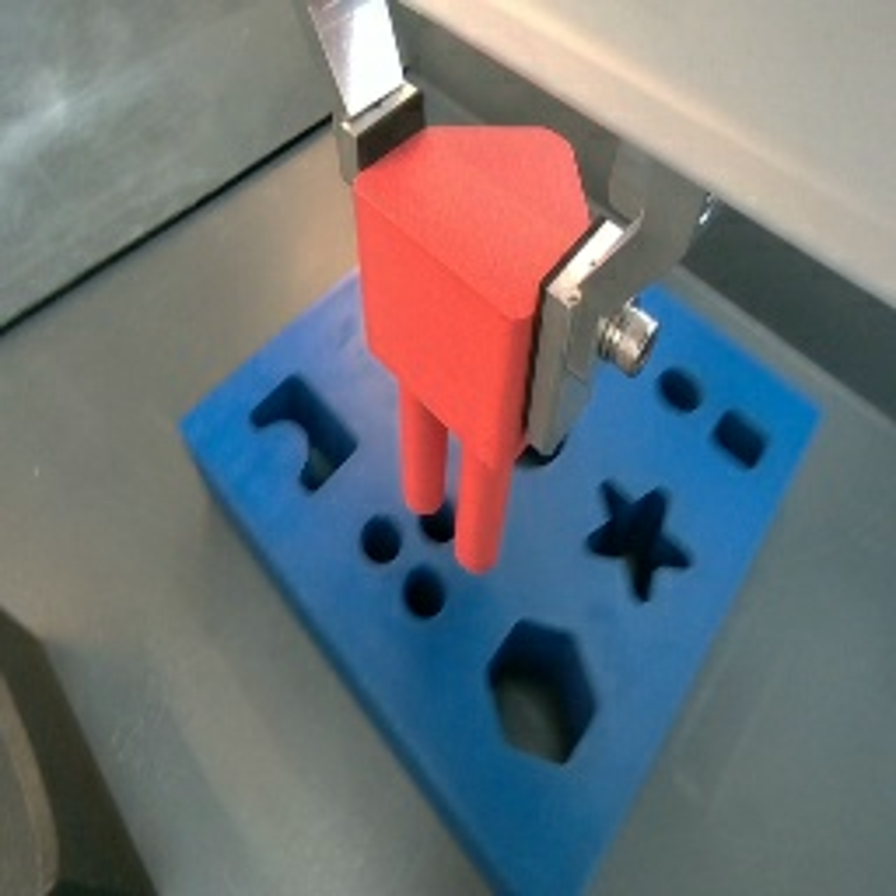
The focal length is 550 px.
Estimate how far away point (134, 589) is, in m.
0.275
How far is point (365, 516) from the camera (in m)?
0.240
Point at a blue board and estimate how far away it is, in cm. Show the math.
Pixel: (533, 698)
Opposite edges: (343, 673), (762, 368)
Size in the image = √((762 − 343)² + (673 − 368)²) = 518 px
True size ≈ 23.6 cm
Distance = focal length × true size ÷ size in the image = 550 × 23.6 ÷ 518 = 25.1 cm
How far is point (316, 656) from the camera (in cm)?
26.2
